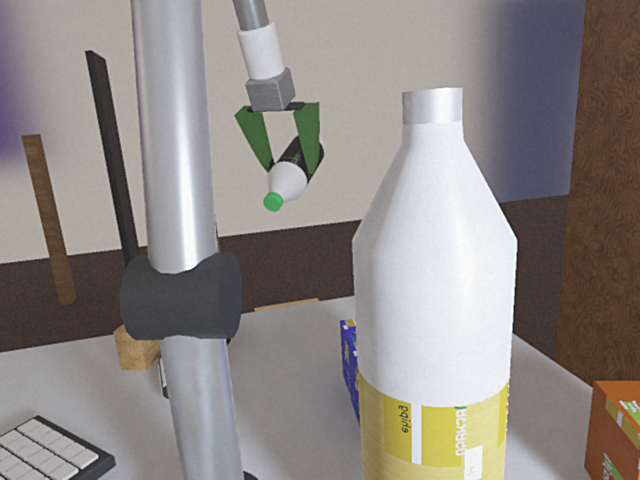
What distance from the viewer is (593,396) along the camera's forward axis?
1.204 feet

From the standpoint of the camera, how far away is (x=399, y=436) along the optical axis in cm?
24.9

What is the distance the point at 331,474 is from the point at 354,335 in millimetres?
140

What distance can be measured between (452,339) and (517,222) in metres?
4.756

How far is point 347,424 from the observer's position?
1.511 feet

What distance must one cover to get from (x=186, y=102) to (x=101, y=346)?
510mm

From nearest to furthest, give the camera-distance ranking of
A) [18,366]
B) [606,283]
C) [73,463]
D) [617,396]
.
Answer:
[617,396] → [73,463] → [18,366] → [606,283]

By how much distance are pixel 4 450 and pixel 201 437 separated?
26.6 centimetres

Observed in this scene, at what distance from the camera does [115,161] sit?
93.45 inches

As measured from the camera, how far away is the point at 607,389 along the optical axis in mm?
354

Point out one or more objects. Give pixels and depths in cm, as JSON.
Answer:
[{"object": "block", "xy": [135, 351], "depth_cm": 57.8}]

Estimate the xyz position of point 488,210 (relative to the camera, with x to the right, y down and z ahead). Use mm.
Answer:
(83, -15, 226)

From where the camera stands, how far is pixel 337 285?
323.9 centimetres

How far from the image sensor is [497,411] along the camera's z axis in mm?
247

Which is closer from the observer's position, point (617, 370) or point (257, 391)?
point (257, 391)

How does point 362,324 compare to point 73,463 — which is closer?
point 362,324

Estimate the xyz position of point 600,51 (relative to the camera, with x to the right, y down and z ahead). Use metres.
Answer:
(0.455, -0.306, 0.744)

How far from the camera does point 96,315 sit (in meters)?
2.993
